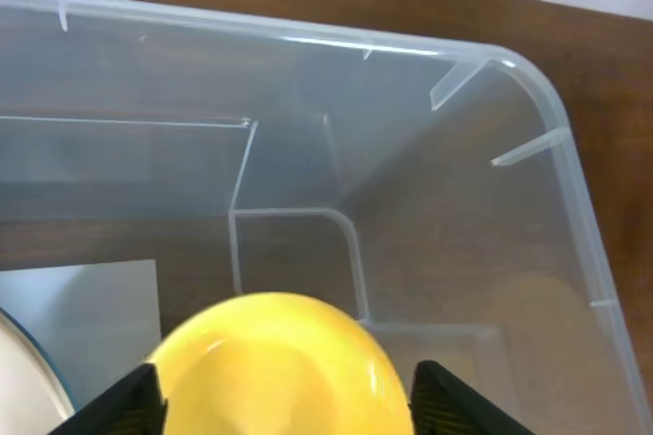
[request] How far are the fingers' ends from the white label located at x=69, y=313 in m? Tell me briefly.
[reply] 0.146 metres from the fingertips.
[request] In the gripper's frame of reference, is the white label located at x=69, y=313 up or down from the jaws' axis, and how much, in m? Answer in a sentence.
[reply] Move the gripper 0.048 metres down.
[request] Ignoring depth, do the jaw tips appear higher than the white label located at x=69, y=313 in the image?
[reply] No.
